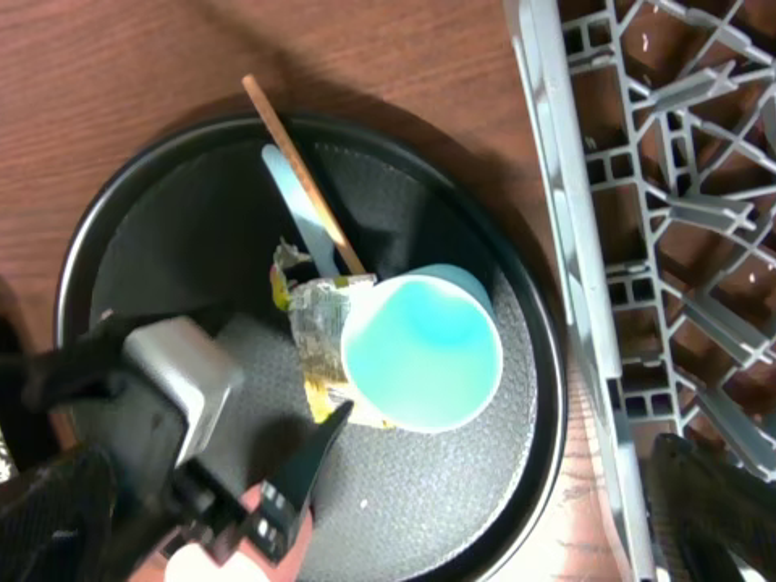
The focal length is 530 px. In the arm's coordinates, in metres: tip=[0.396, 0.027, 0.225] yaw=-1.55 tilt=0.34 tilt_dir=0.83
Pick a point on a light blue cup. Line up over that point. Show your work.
Light blue cup: pixel (421, 345)
Where the gripper would land: (473, 276)
Offset right in the picture: about -0.029 m
Offset up in the picture: about -0.041 m
Picture right, in the arm's axes = (cos(yaw), sin(yaw)) = (cos(-1.55), sin(-1.55)) = (0.021, -1.000)
Picture up, in the arm's axes = (-sin(yaw), cos(yaw)) = (1.000, 0.021)
Move = offset right * picture right + offset up * picture up = -0.029 * (0.021, -1.000) + (-0.041) * (1.000, 0.021) = (-0.042, 0.028) m
Goal = tip + move = (0.396, 0.027) + (-0.042, 0.028) = (0.354, 0.055) m
Length of the move = sqrt((-0.042)^2 + 0.028^2) = 0.050 m
Lined up before moving (within 0.02 m)? 0.050 >= 0.02, so no
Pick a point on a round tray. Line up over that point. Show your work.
Round tray: pixel (432, 500)
Where the gripper would land: (473, 276)
Offset right in the picture: about -0.021 m
Offset up in the picture: about -0.158 m
Picture right, in the arm's axes = (cos(yaw), sin(yaw)) = (cos(-1.55), sin(-1.55)) = (0.021, -1.000)
Picture up, in the arm's axes = (-sin(yaw), cos(yaw)) = (1.000, 0.021)
Move = offset right * picture right + offset up * picture up = -0.021 * (0.021, -1.000) + (-0.158) * (1.000, 0.021) = (-0.158, 0.018) m
Goal = tip + move = (0.396, 0.027) + (-0.158, 0.018) = (0.238, 0.045) m
Length of the move = sqrt((-0.158)^2 + 0.018^2) = 0.159 m
Lined up before moving (within 0.02 m)? 0.159 >= 0.02, so no
